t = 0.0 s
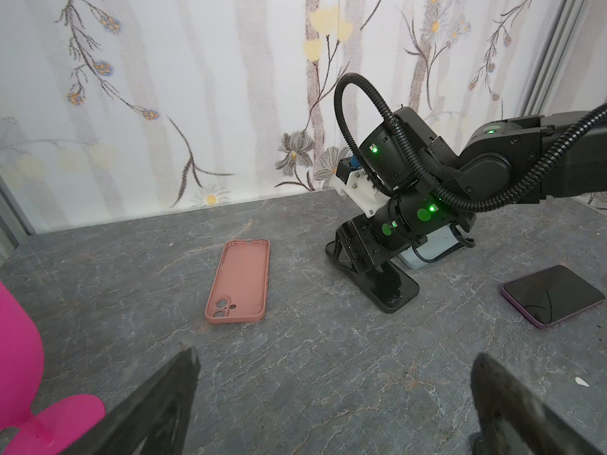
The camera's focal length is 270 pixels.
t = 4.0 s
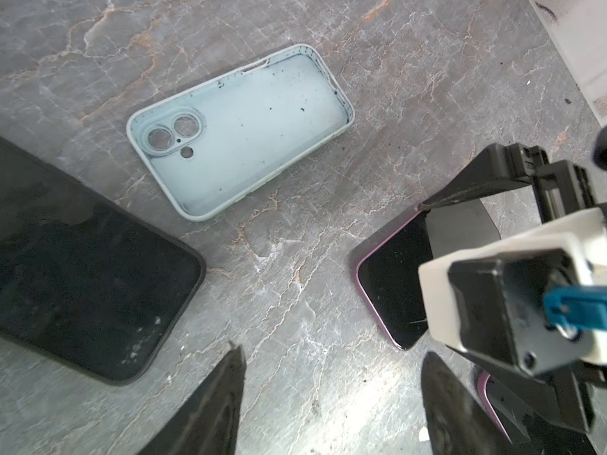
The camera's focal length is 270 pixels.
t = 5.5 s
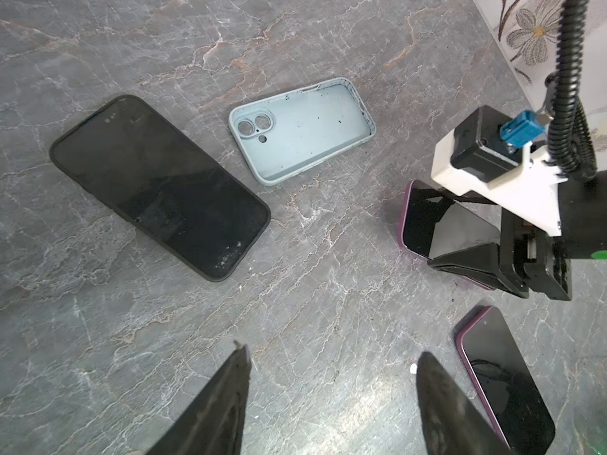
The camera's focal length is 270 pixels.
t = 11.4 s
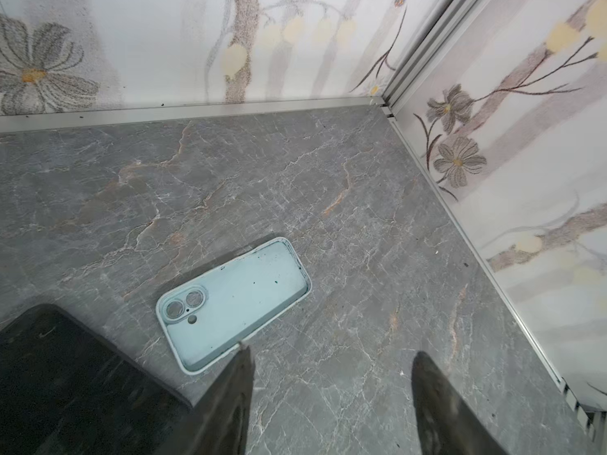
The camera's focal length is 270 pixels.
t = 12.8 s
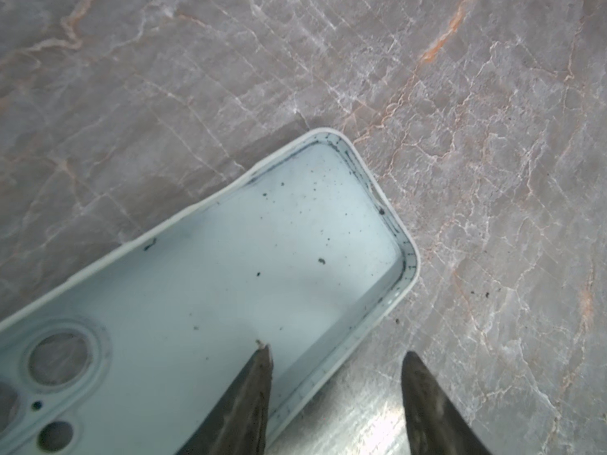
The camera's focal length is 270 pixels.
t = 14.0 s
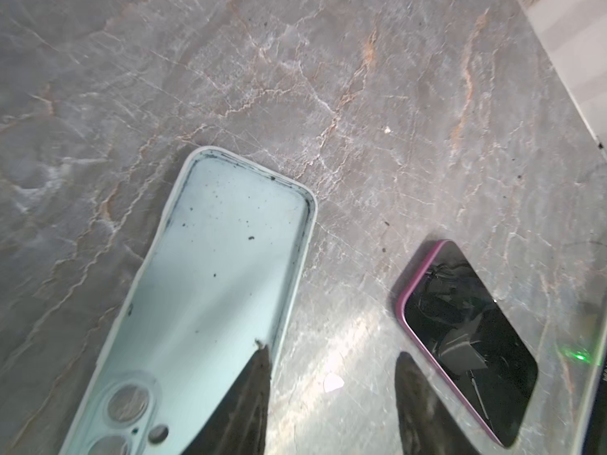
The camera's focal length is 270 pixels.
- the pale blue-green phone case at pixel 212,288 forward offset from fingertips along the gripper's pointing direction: 1.9 inches
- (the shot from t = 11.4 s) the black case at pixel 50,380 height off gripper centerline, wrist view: 4.3 inches down
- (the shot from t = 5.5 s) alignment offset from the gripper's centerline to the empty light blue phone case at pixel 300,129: 1.2 inches left / 1.1 inches up
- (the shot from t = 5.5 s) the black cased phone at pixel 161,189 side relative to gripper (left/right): left
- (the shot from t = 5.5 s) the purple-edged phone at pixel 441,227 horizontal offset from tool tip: 4.2 inches right
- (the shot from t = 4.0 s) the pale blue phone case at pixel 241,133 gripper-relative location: 2.5 inches left / 1.7 inches up / 5.4 inches forward
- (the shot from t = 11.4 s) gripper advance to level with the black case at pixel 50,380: 2.6 inches
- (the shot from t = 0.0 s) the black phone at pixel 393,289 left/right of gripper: right
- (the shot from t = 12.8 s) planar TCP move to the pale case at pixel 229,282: 1.4 inches left / 0.8 inches up
